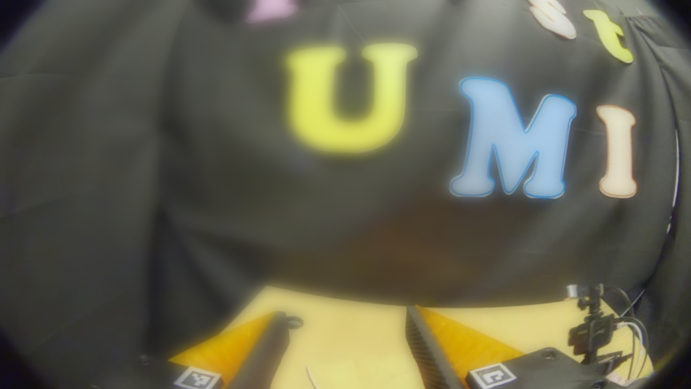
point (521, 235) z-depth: 61.2 cm
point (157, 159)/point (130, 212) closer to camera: point (130, 212)
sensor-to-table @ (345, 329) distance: 59.5 cm
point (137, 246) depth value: 70.3 cm
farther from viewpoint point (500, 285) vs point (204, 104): point (204, 104)
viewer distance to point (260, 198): 73.3 cm
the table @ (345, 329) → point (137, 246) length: 79.0 cm
